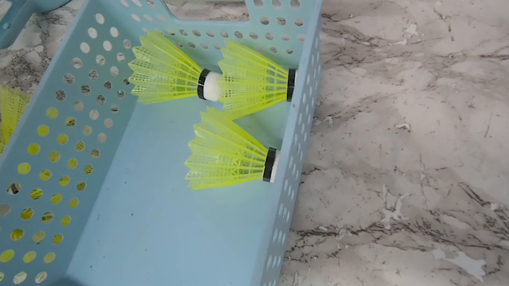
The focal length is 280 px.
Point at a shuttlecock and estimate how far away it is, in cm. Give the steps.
Location: (230, 159)
Opposite edges: (230, 119), (230, 184)
Size in pixels = 184 - 119 = 65 px
True size: about 4.7 cm
Distance = focal length * true size / size in pixels = 280 * 4.7 / 65 = 20.2 cm
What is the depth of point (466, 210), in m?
0.199
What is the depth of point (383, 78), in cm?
24.7
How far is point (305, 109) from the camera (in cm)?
18.8
